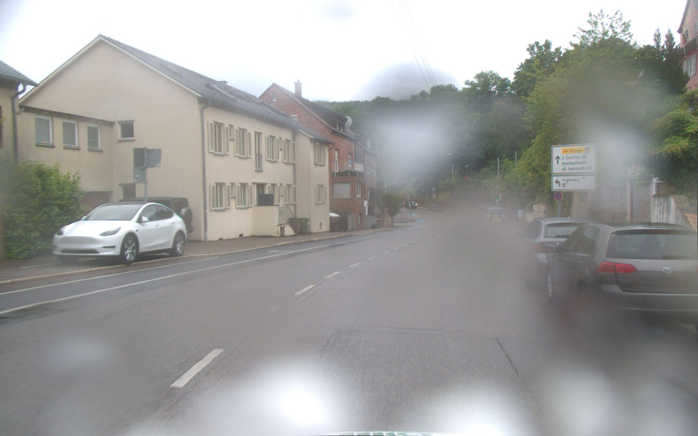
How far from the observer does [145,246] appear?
53.4ft

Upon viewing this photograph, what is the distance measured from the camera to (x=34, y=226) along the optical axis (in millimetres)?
16412

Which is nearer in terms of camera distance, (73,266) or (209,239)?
(73,266)

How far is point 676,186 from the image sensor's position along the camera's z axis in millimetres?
17274

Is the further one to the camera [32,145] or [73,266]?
[32,145]

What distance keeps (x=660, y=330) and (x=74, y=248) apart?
43.1 feet

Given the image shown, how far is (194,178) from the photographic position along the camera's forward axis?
89.7 feet

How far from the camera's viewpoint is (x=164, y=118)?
27.6 metres

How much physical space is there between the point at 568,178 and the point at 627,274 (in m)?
20.0

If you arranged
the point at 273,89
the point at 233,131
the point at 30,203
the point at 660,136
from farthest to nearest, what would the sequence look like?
the point at 273,89 > the point at 233,131 > the point at 660,136 > the point at 30,203

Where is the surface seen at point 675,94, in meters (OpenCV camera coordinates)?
(16.91, -6.03, 30.96)

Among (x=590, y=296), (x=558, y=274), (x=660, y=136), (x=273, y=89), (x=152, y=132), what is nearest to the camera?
(x=590, y=296)

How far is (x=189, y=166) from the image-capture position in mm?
27401

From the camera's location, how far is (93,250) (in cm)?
1467

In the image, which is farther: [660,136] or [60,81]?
[60,81]

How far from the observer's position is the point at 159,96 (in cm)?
2758

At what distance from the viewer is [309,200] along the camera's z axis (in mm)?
40502

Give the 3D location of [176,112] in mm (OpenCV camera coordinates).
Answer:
(-8322, -4554, 27410)

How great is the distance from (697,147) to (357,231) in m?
28.5

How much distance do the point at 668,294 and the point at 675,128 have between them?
1244 centimetres

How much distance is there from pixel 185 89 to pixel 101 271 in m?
15.2

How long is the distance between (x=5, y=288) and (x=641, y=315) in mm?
10578

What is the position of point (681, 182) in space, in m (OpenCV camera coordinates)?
(9.61, -0.90, 17.27)
